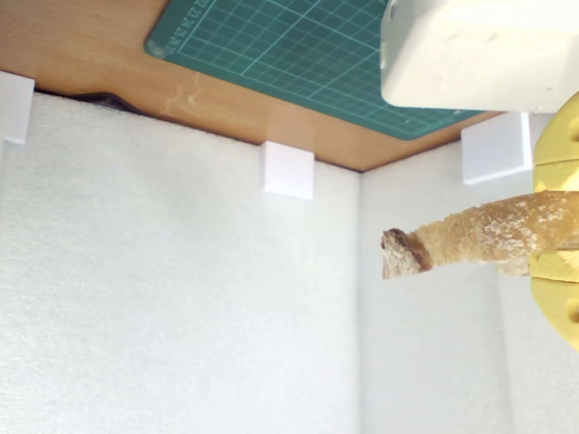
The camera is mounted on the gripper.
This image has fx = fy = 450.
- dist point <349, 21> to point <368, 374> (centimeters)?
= 47.1
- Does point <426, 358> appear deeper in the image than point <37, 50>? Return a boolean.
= true
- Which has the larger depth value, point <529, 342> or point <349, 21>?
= point <529, 342>
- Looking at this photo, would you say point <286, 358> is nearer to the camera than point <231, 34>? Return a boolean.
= false
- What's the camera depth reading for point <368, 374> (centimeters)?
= 63.2
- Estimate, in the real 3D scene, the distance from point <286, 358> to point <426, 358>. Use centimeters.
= 17.6
